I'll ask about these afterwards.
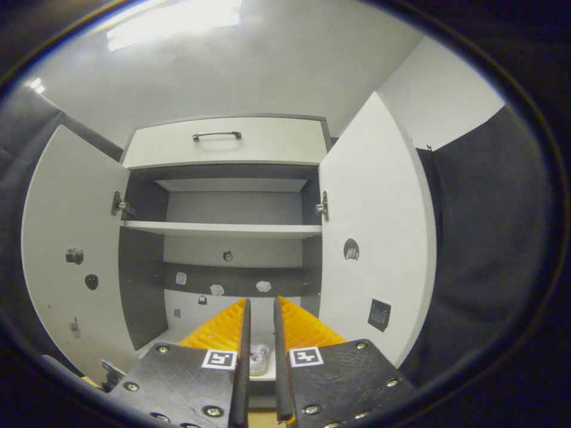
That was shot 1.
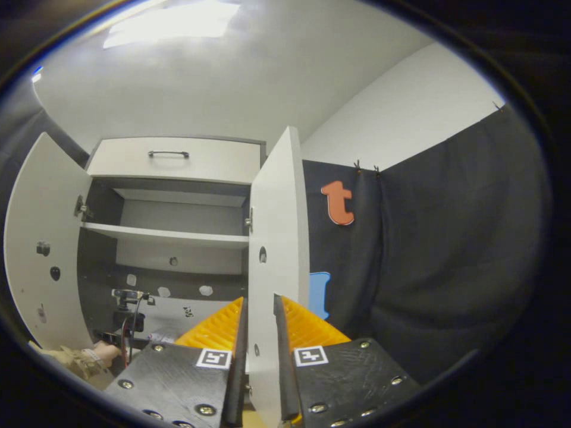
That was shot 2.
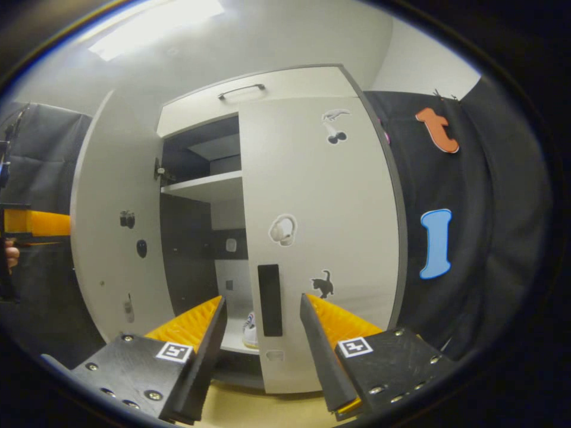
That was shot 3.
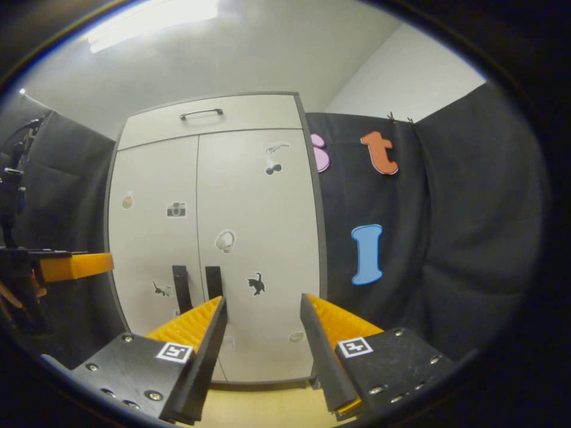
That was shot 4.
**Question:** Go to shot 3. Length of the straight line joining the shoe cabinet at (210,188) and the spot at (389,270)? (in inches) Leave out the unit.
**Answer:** 16.1

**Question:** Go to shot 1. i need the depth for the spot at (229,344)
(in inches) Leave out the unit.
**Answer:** 2.9

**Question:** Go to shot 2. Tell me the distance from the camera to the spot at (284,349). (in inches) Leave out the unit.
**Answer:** 2.9

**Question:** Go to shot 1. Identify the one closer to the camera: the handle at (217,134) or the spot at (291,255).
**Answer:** handle at (217,134)

